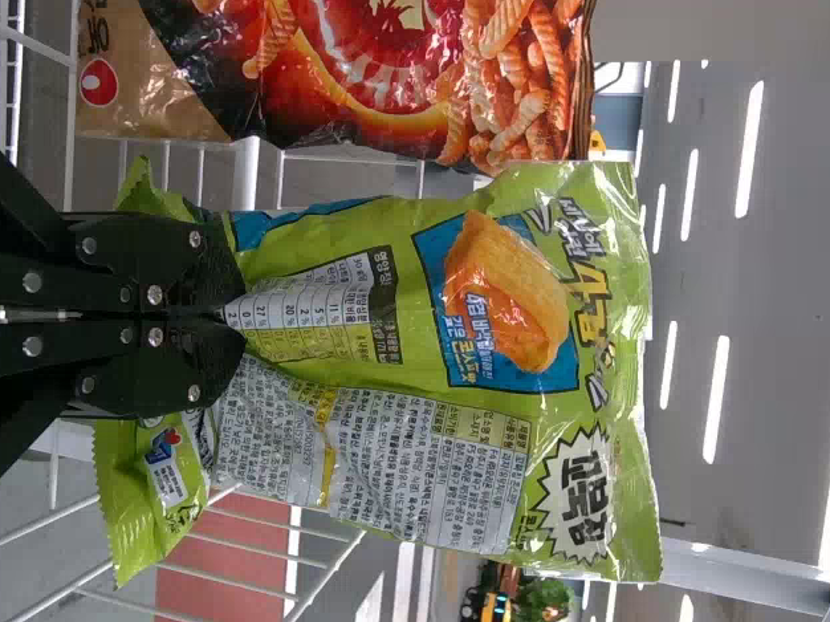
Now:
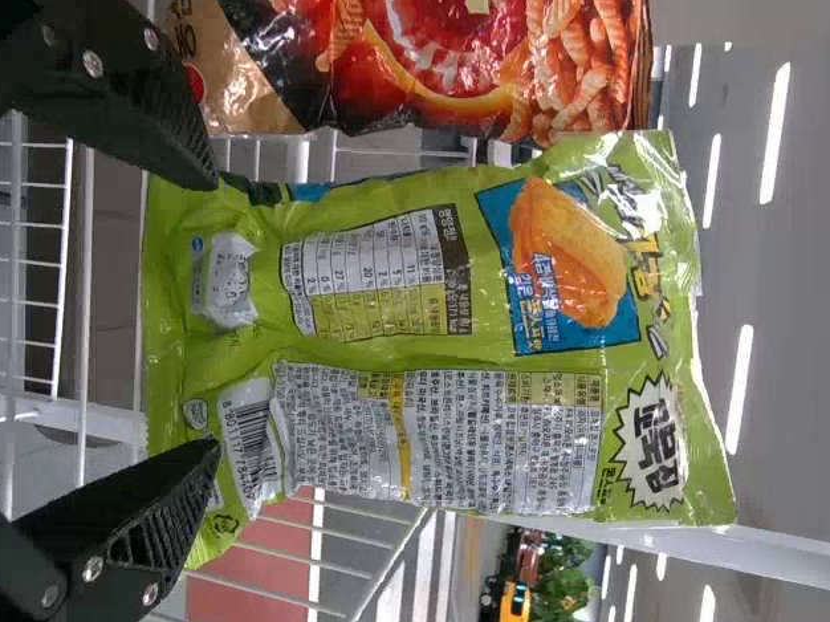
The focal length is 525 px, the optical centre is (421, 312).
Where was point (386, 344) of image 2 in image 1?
[317, 364]
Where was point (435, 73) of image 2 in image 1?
[368, 87]
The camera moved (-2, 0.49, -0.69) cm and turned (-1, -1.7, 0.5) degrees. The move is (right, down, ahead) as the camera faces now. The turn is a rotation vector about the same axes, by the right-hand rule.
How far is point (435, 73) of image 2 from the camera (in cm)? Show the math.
In image 1: (368, 87)
Lens distortion: small
Without the rotation = (368, 87) rotated by (1, 1.7, -0.5) degrees = (381, 77)
Disparity in x = 381 - 435 = -54 px
Pixels from centre = 381 - 421 = -40 px
Depth = (focal length * move right - pixels from centre * move ahead) / disparity = (525 * (-2) - (-40) * (-0.69)) / (-54) = (-1050 - 27.6) / (-54) = -1077.6 / (-54) = 20.0 cm
